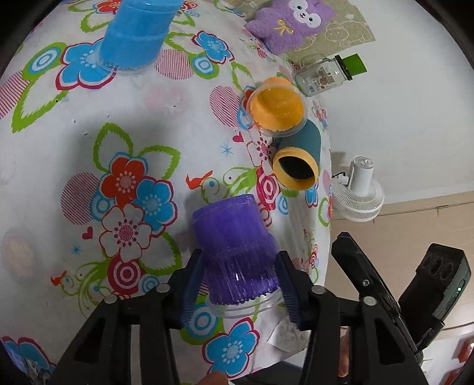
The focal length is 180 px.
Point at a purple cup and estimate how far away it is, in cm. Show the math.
Position in the image: (234, 238)
Edge pixels: (226, 198), (250, 299)
Span in pixels = √((250 - 226)² + (299 - 198)²) = 104 px
Real span ≈ 7.2 cm
Distance from the camera = focal length · real span / span in pixels = 180 · 7.2 / 104 = 12.5 cm
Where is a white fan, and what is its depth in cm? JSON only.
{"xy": [358, 195], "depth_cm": 66.2}
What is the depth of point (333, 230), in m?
1.17
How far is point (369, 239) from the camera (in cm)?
95.5
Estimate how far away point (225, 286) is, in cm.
11.2
